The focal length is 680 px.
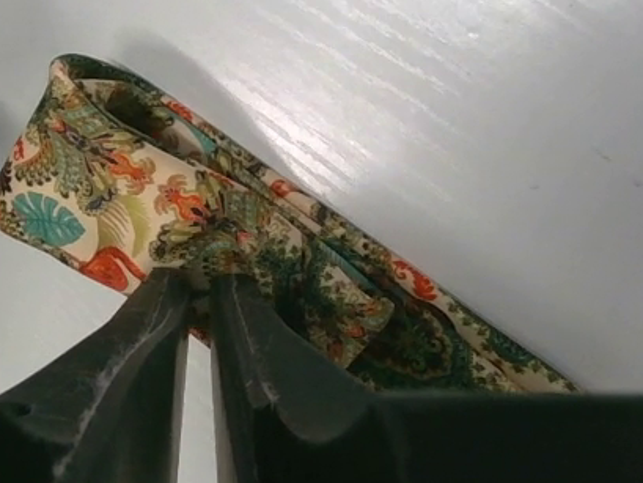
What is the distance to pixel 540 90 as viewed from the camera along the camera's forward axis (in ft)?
0.428

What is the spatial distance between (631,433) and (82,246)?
0.123m

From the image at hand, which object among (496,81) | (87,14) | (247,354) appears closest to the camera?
(247,354)

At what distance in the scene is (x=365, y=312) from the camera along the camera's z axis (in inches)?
5.51

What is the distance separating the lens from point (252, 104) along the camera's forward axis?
149 millimetres

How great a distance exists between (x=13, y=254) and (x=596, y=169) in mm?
148

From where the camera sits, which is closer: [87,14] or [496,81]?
[496,81]

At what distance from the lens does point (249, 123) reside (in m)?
0.150

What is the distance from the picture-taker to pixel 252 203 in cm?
13.9

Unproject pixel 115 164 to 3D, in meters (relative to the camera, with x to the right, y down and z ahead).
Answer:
(-0.042, -0.016, 0.133)

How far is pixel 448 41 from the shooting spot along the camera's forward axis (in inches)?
5.25

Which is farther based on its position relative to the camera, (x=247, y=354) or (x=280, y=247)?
(x=280, y=247)

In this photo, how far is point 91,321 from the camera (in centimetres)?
17.9

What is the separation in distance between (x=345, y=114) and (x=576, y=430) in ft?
0.374

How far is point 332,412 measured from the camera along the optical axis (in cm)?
7.3

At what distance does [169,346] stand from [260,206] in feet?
0.136

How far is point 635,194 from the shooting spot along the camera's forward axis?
0.130 meters

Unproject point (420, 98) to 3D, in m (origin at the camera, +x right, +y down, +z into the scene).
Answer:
(0.019, -0.028, 0.137)

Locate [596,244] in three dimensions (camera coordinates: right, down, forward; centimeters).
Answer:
(5.0, 0.0, 13.4)

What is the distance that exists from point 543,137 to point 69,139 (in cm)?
9.2

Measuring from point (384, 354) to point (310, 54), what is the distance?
64 millimetres

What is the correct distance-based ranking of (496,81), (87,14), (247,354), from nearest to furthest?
(247,354) < (496,81) < (87,14)
